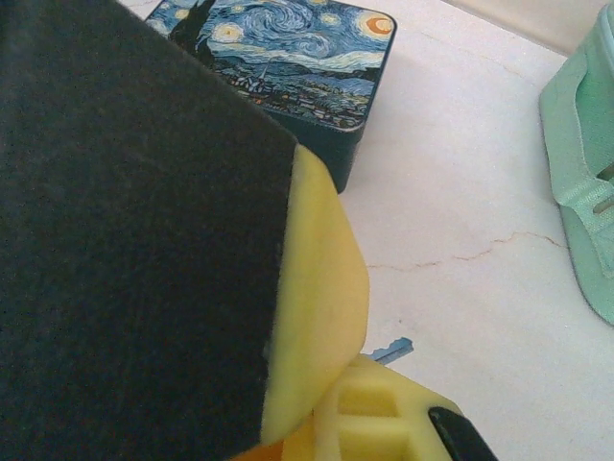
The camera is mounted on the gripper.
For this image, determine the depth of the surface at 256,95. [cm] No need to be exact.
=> Roughly 24 cm
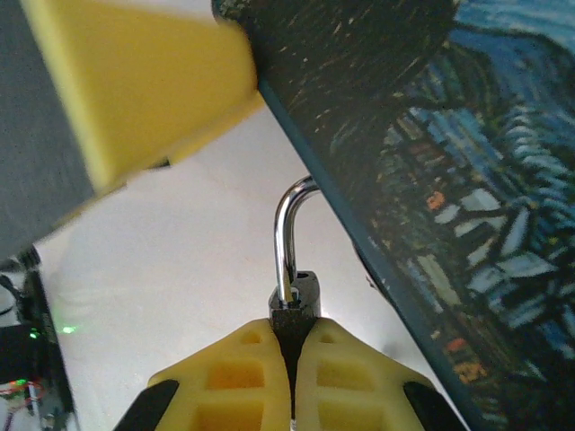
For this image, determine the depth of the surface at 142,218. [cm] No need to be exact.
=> Roughly 29 cm
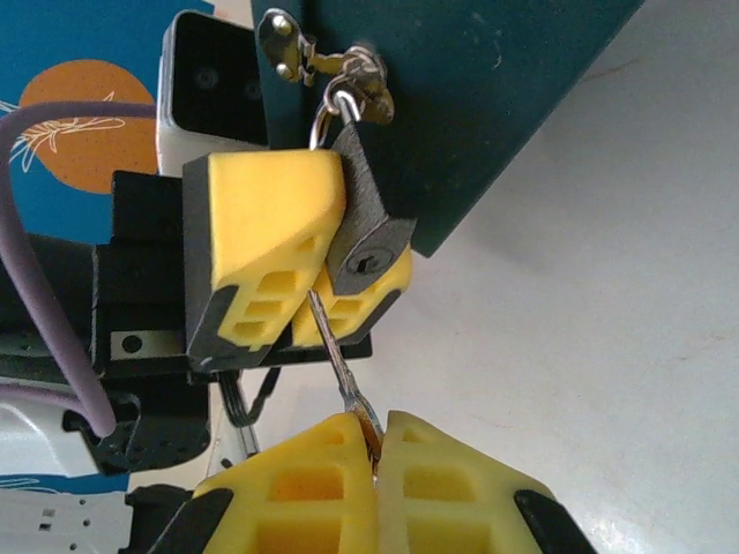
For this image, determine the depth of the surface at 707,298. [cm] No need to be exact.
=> Roughly 14 cm
